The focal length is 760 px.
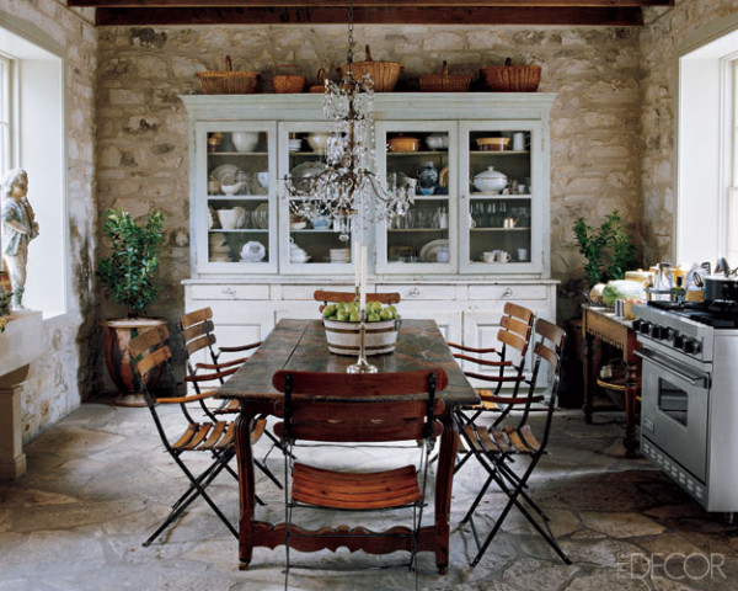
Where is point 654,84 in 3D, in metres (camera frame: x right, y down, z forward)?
(2.34, -1.72, 6.23)

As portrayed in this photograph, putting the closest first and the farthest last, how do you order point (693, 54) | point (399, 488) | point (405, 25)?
point (399, 488) < point (693, 54) < point (405, 25)

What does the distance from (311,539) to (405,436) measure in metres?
0.64

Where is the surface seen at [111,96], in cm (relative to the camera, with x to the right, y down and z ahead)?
(-222, -171, 659)

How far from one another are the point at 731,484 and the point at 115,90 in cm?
557

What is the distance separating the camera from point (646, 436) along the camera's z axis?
4.53m

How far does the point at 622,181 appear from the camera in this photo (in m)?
6.64

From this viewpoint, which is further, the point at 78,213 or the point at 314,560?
the point at 78,213

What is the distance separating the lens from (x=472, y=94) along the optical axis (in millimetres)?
6184

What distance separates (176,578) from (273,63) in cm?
466

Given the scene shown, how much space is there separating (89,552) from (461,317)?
3.52 m

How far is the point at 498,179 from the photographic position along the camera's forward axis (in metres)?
6.31

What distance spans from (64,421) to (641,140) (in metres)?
5.25

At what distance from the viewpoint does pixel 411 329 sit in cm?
476

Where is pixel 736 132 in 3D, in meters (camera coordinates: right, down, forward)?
(2.65, -1.18, 5.52)

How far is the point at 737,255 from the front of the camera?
538 centimetres

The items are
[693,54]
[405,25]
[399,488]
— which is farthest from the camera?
[405,25]

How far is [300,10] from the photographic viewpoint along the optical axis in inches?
245

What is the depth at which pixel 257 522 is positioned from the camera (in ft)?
10.8

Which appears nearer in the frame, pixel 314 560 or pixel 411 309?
pixel 314 560

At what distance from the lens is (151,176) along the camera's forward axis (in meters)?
6.66

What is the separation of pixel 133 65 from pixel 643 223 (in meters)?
4.59

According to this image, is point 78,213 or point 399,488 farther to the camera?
point 78,213
